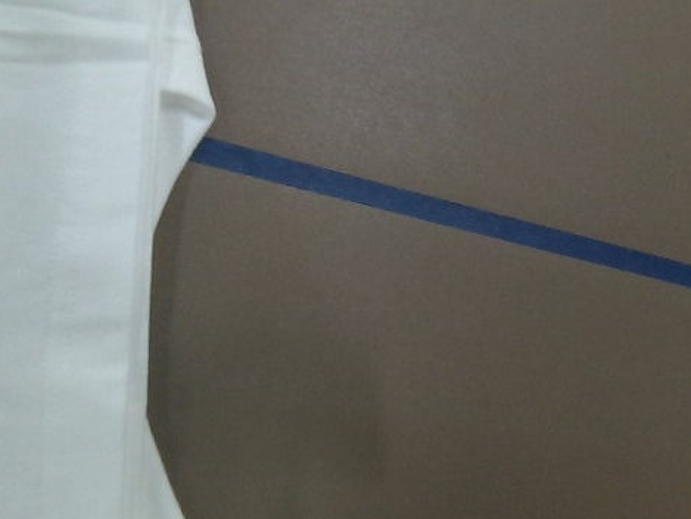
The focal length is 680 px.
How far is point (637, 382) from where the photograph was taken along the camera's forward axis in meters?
0.265

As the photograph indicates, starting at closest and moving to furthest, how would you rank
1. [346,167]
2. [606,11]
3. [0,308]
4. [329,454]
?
[0,308] < [329,454] < [346,167] < [606,11]

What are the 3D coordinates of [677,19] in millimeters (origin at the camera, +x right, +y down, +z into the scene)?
(152, -110, 314)

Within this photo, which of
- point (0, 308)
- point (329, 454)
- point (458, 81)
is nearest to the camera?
point (0, 308)

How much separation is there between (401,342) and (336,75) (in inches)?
3.95

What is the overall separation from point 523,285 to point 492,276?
0.044 feet

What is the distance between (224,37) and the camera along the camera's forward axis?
24.4cm

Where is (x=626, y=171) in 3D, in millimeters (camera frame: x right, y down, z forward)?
(118, -37, 286)

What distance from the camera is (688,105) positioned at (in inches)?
12.00

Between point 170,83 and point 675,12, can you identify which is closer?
point 170,83

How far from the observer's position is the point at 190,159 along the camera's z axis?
0.757 ft

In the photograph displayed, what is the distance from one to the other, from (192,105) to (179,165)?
0.87 inches

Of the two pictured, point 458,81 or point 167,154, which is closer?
point 167,154

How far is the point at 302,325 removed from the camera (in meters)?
0.230

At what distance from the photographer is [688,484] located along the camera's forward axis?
263 mm

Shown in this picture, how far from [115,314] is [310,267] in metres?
0.065

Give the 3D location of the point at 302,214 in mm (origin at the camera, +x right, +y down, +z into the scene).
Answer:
(-15, -16, 238)

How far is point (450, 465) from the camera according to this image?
9.25 inches

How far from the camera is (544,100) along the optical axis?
0.281m

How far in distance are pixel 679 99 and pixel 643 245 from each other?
0.074m

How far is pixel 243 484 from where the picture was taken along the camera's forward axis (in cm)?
21.3

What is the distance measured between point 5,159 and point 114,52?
0.051 m

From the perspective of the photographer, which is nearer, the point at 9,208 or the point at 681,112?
the point at 9,208
